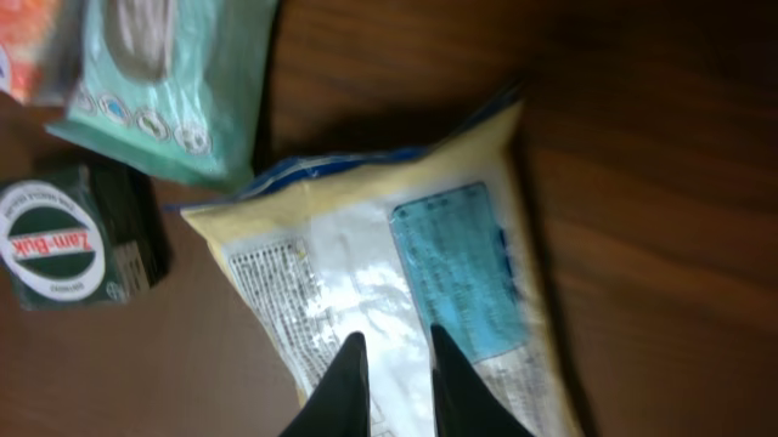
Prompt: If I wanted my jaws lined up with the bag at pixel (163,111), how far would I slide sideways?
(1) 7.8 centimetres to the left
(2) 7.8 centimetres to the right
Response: (1) 7.8 centimetres to the left

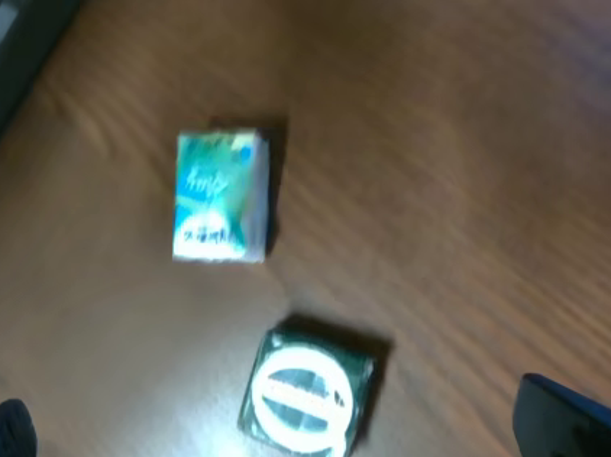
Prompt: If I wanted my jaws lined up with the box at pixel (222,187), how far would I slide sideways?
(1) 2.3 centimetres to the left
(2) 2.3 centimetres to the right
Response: (1) 2.3 centimetres to the left

